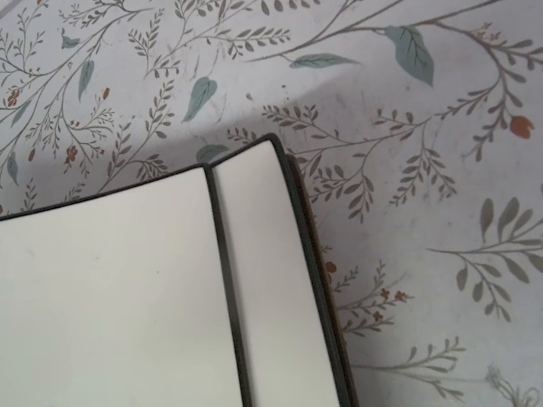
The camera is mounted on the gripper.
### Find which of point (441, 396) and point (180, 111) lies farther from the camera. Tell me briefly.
Point (180, 111).

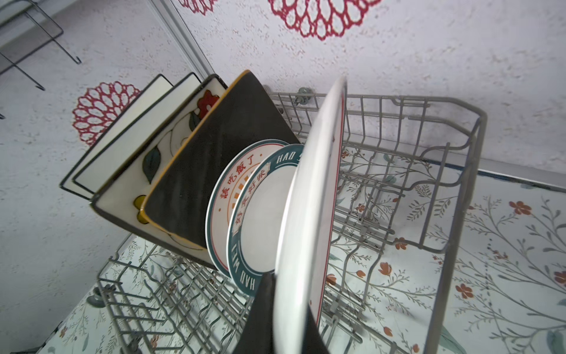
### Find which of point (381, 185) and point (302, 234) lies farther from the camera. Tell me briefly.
Point (381, 185).

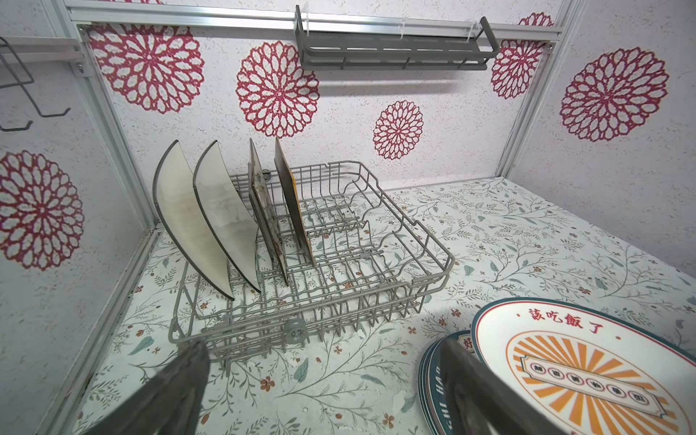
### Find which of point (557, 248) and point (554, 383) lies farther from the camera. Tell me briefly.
Point (557, 248).

